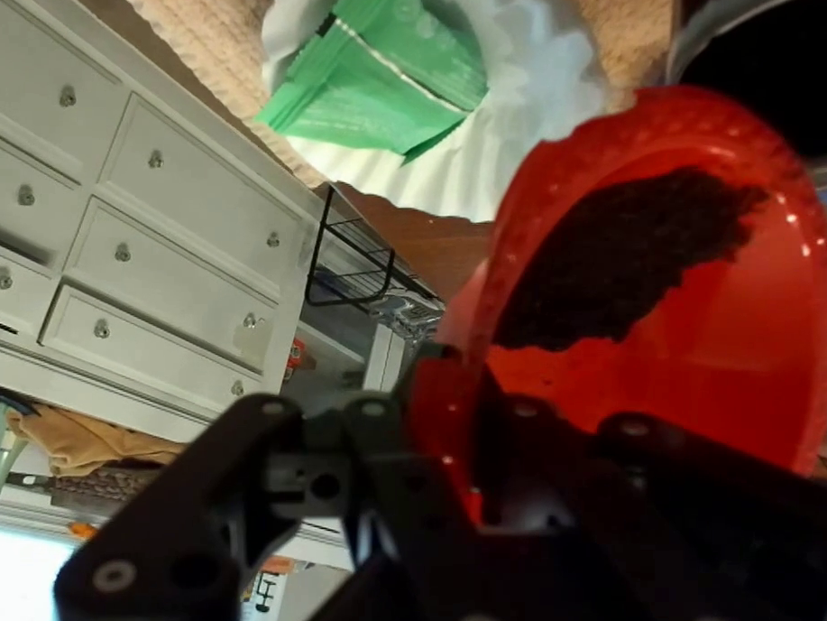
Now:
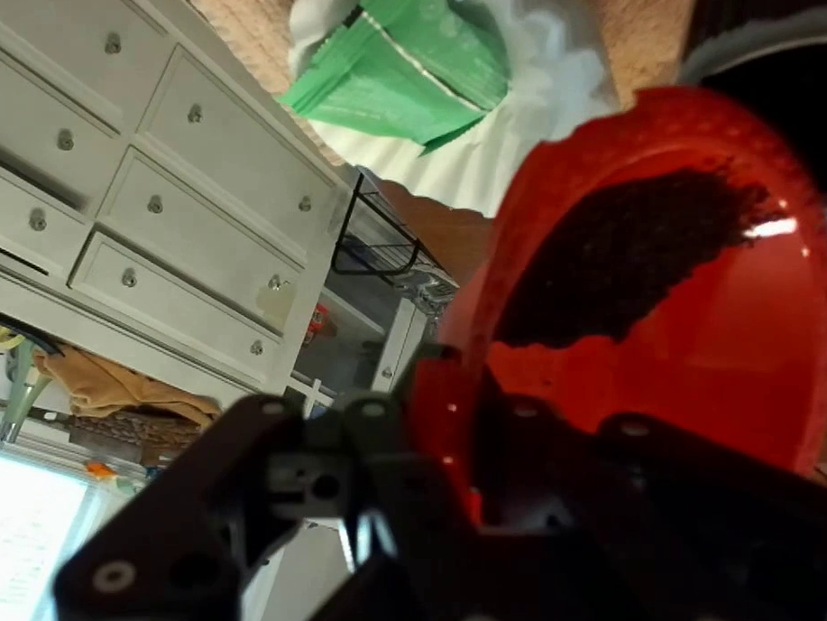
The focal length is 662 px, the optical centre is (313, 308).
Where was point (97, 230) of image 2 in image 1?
[65, 283]
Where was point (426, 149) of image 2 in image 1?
[406, 158]
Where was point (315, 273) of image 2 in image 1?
[289, 307]
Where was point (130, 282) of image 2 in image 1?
[103, 334]
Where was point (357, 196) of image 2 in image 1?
[324, 227]
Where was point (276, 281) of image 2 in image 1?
[251, 319]
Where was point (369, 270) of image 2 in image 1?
[343, 299]
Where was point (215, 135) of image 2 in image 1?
[178, 179]
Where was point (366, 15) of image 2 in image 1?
[340, 22]
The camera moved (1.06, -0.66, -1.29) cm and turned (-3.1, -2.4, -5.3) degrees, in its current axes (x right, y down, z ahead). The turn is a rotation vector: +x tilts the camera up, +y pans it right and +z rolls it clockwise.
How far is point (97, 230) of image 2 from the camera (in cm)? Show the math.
Match in image 1: (65, 283)
Lens distortion: small
Corrected for the turn = (65, 283) rotated by (3.1, 2.4, 5.3) degrees = (100, 226)
Shift in y = 226 - 230 = -4 px, too small to triangulate
Depth by eye ≈ 162.2 cm
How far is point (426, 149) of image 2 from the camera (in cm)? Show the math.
Match in image 1: (406, 158)
Lens distortion: small
Corrected for the turn = (406, 158) rotated by (3.1, 2.4, 5.3) degrees = (451, 129)
Shift in x = 451 - 426 = 25 px
Pixels from centre = 451 - 313 = 138 px
Depth = (focal length × move right - pixels from centre × move ahead) / shift = (662 × 1.06 - 138 × (-1.29)) / 25 = (701.72 - (-178.02)) / 25 = 879.74 / 25 = 35.2 cm
